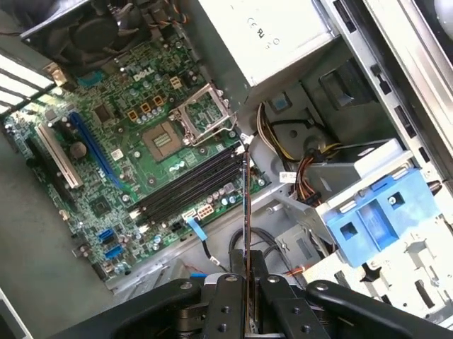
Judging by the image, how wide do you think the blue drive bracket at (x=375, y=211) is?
Maybe 4.5cm.
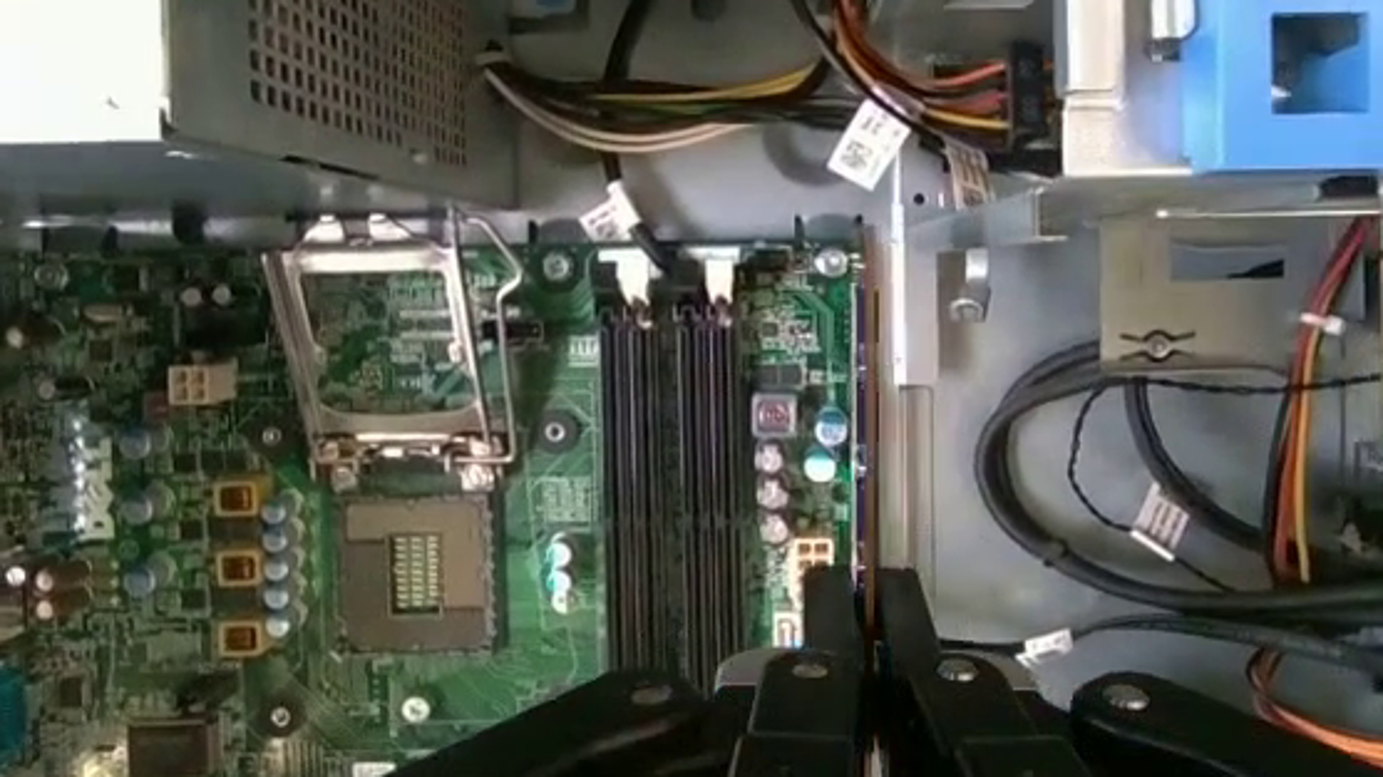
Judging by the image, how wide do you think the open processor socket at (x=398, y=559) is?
Maybe 4.0cm.
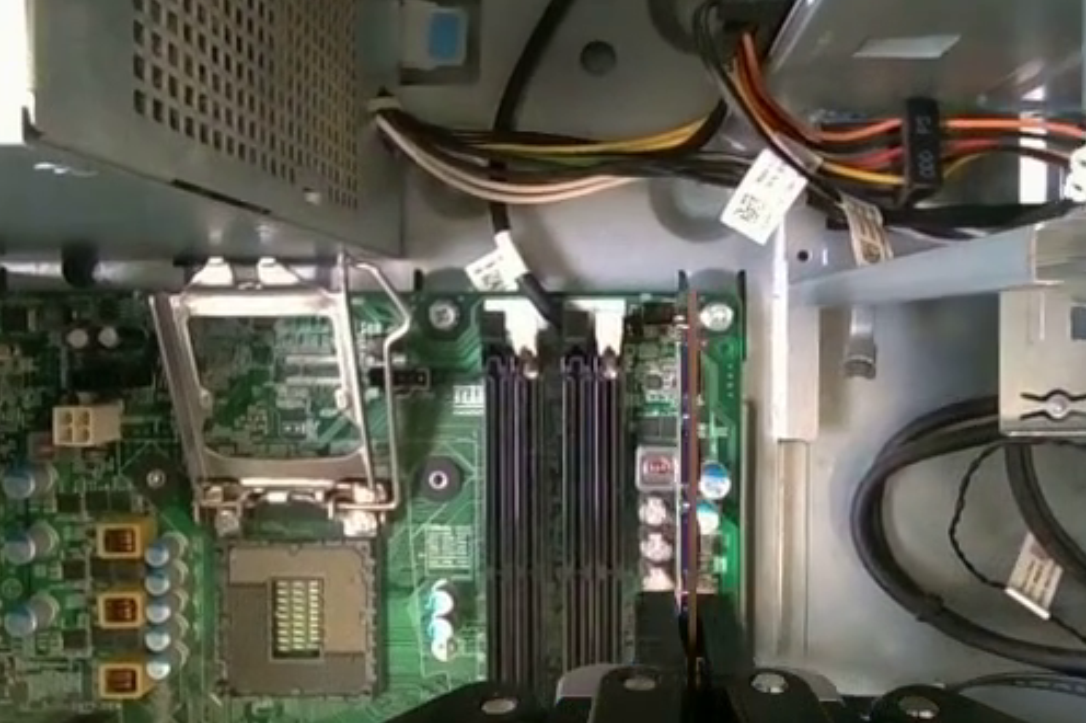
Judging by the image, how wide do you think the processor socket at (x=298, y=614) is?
Maybe 4.0cm.
